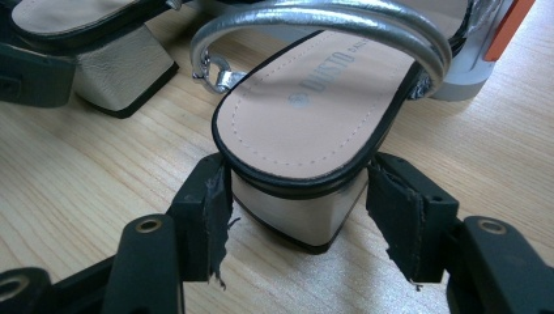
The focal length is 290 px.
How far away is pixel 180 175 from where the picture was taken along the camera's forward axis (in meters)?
0.140

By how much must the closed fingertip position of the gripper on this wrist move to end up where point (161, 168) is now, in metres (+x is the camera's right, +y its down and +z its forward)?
(-0.067, -0.001, 0.031)

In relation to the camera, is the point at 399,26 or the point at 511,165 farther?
the point at 511,165

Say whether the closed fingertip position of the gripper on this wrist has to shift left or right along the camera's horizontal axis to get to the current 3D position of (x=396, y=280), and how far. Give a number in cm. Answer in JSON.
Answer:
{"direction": "right", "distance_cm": 3.8}

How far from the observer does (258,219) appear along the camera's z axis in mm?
124

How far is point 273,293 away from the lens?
10.9cm

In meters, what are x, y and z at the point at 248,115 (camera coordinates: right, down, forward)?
(-0.009, -0.013, 0.091)

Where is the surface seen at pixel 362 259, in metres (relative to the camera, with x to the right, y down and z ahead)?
(0.035, 0.042, 0.115)

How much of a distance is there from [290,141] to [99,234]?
100 mm

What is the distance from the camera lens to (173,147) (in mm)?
150

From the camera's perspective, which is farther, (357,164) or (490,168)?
(490,168)

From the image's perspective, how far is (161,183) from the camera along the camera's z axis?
0.453ft

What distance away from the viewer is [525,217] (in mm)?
121

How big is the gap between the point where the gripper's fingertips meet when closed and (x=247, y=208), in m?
0.030

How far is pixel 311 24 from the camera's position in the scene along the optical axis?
0.069 metres

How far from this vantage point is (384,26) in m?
0.068

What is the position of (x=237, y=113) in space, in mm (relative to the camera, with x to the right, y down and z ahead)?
(-13, -14, 93)

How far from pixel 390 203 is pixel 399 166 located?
1.1 centimetres

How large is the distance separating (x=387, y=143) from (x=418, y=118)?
0.026 metres

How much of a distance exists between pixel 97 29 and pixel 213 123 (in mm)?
91

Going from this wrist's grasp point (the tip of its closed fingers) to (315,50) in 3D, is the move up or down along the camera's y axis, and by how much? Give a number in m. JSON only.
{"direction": "up", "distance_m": 0.049}

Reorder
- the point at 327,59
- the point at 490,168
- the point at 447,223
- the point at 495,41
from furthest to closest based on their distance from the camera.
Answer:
the point at 495,41 > the point at 490,168 > the point at 327,59 > the point at 447,223

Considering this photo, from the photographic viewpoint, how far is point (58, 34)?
4.98 inches

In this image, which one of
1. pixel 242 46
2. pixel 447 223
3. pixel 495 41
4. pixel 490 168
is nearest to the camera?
pixel 447 223

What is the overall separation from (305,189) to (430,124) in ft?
0.364

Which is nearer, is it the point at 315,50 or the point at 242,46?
the point at 315,50

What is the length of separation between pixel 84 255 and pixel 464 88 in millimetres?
204
